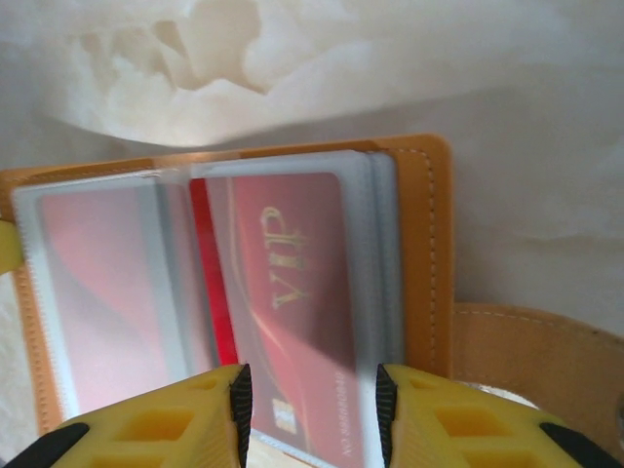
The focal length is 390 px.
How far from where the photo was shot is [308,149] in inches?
4.05

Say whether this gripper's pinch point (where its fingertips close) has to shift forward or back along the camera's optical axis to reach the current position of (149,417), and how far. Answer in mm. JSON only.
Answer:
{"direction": "back", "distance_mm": 23}

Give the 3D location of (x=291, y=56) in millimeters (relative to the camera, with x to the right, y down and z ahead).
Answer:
(-6, -50, 105)

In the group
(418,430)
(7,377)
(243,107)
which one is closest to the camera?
(418,430)

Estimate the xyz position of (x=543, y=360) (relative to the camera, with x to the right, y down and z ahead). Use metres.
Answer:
(0.057, 0.030, 0.094)

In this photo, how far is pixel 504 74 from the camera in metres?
0.09

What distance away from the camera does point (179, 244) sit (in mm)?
121

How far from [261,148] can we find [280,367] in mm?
65

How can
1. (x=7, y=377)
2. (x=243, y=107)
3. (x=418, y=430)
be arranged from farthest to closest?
(x=7, y=377), (x=243, y=107), (x=418, y=430)

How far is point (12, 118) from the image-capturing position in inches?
6.54

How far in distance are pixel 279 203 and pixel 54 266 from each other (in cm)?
9.2

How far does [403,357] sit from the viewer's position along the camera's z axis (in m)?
0.10

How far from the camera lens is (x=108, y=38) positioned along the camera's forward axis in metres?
0.13

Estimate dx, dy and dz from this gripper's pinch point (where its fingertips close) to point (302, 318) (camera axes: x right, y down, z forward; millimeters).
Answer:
(-3, -14, 10)

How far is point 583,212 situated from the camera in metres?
0.09

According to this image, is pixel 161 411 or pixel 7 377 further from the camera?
pixel 7 377

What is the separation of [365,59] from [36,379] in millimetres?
165

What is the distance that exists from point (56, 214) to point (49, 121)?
5.3 centimetres

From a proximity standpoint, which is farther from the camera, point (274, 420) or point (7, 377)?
point (7, 377)

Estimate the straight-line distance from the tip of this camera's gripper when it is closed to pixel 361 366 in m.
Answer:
0.01

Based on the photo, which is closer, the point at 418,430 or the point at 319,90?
the point at 418,430

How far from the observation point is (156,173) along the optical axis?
0.12 metres

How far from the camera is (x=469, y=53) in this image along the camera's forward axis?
0.09 meters

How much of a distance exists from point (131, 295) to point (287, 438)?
6.9 cm

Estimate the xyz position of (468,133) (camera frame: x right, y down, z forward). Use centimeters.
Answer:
(3.7, -2.5, 9.1)

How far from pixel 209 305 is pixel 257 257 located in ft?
0.10

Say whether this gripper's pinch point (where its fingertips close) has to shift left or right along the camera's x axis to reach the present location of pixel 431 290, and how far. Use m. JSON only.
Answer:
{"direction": "right", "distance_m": 0.028}
